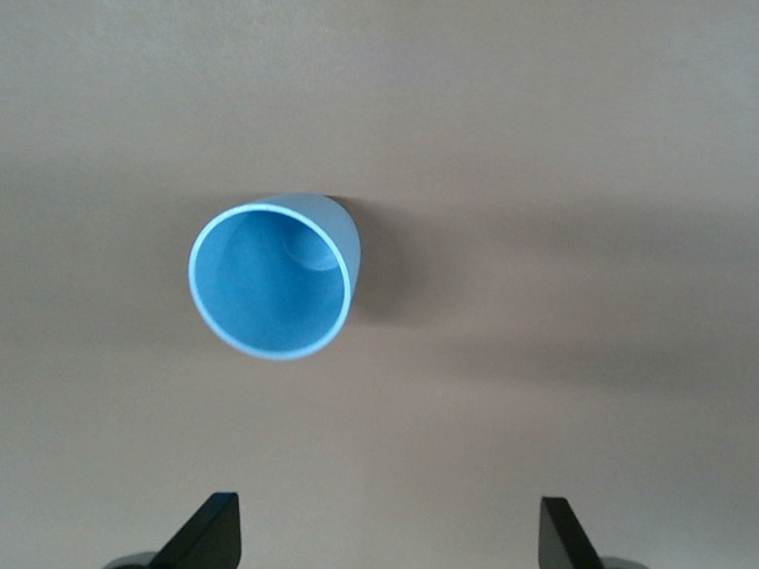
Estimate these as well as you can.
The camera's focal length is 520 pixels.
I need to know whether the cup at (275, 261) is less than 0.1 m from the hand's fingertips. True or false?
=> False
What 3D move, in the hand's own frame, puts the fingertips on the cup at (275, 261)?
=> 0.087 m to the left, 0.077 m up and 0.181 m forward
